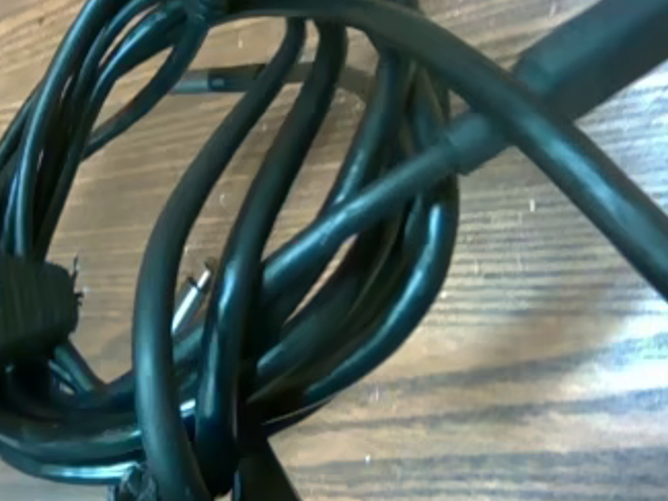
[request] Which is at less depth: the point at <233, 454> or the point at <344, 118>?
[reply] point at <233, 454>
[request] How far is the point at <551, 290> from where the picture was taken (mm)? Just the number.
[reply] 174
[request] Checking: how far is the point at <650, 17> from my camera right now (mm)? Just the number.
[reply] 99
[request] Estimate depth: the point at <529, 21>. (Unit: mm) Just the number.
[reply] 181
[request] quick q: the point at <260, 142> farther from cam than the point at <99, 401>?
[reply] yes
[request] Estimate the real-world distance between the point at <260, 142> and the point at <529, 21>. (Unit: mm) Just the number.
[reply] 91
